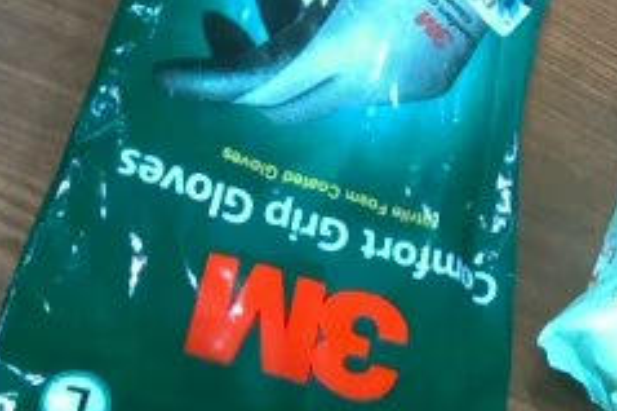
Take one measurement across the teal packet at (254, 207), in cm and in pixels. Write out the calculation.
Real size ≈ 12.8 cm
Endpoints: (57, 173), (512, 252)
Apparent size = sqrt((512 - 57)^2 + (252 - 173)^2) = 462 px
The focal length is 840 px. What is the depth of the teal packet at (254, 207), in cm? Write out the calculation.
Depth = focal length * real size / apparent size = 840 * 12.8 / 462 = 23.3 cm
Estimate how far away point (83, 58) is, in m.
0.236
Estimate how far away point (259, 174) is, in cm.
22.7
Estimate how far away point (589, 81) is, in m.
0.307
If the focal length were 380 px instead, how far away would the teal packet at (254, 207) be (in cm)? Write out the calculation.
Depth = focal length * real size / apparent size = 380 * 12.8 / 462 = 10.5 cm
